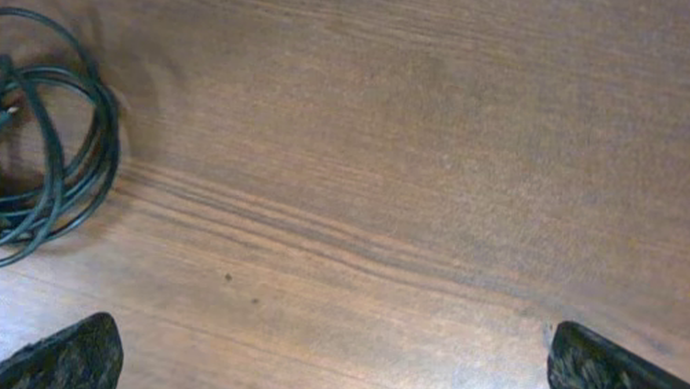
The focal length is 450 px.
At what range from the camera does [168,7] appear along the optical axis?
34.7cm

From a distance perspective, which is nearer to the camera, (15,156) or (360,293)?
(360,293)

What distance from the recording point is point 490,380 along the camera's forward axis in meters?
0.308

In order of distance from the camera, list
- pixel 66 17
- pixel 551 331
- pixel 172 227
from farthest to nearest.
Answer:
pixel 66 17
pixel 172 227
pixel 551 331

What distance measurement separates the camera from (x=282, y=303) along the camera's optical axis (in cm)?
32.0

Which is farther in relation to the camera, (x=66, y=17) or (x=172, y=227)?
(x=66, y=17)

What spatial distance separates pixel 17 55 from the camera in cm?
34.9

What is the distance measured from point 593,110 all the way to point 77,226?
384 mm

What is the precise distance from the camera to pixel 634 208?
1.032 ft

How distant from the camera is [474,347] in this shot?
12.22 inches

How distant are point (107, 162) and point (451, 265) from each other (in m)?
0.262

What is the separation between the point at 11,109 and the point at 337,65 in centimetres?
25.2

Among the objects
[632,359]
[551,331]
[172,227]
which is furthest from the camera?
[172,227]

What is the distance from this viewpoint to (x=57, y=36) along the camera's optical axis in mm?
349

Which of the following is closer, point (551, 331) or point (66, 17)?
point (551, 331)

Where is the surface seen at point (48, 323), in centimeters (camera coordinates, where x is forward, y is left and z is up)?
(32.6, 21.9, -9.5)

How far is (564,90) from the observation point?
1.067 ft

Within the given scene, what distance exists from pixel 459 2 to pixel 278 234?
0.730ft

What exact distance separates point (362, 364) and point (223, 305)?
10.6 cm

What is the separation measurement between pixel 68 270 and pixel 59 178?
0.242 ft

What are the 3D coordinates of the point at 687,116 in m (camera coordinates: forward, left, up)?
(0.319, -0.246, 0.056)

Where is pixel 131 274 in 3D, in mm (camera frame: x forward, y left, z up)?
(327, 157, -58)

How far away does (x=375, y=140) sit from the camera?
328 millimetres
